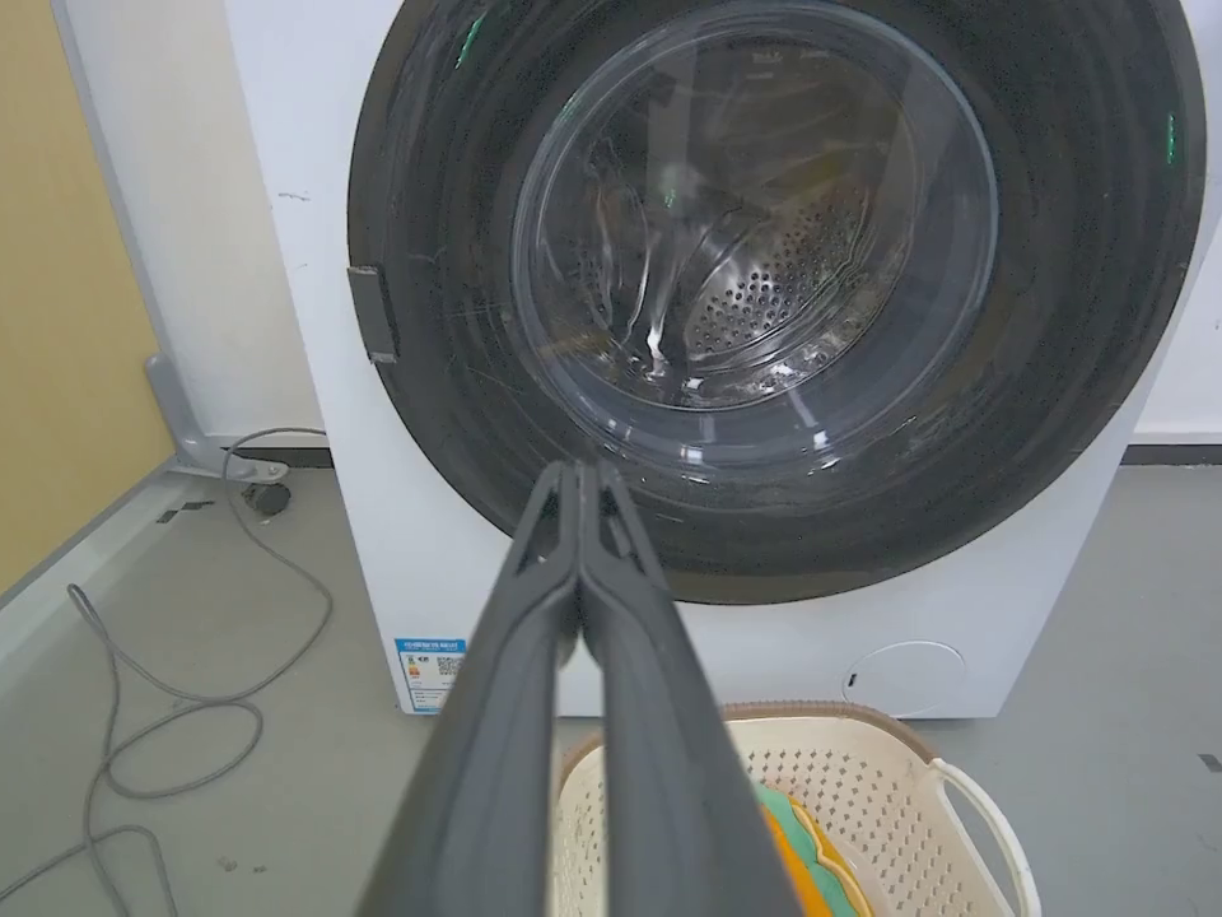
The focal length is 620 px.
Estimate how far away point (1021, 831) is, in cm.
54.9
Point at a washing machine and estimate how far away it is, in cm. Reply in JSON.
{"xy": [754, 246], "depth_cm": 44.2}
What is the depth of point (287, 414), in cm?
108.9
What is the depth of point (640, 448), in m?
0.493
